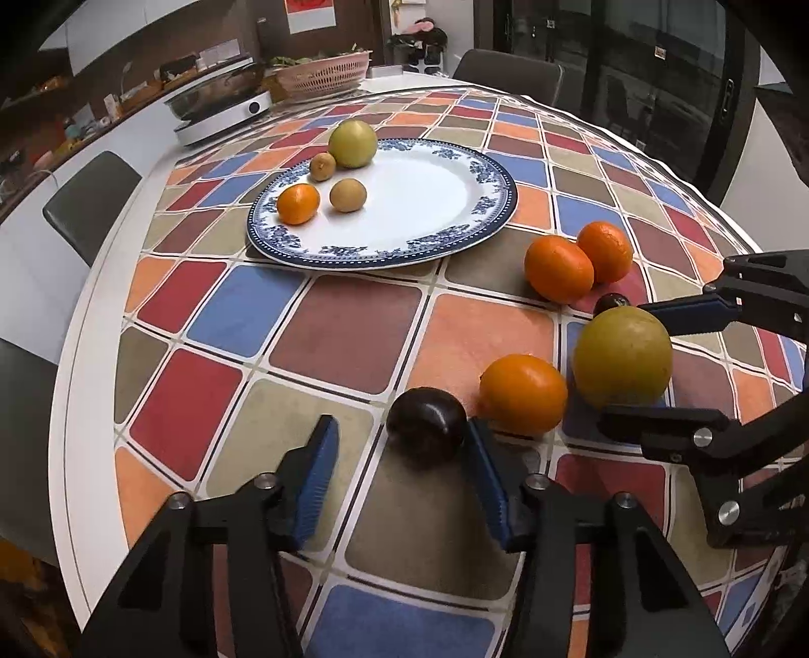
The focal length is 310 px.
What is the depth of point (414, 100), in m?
0.46
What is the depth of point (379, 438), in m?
0.13
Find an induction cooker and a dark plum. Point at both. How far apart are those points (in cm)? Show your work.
Induction cooker: at (222, 121), depth ≈ 44.2 cm
Dark plum: at (426, 425), depth ≈ 10.8 cm
Difference in the image plane ≈ 62.3 cm
Depth difference = 44.2 − 10.8 = 33.4 cm
Total distance = √(difference in the image plane² + depth difference²) = √(62.3² + 33.4²) = 70.7 cm
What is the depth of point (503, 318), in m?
0.16
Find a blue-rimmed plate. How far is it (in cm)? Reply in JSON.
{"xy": [384, 260], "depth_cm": 16.7}
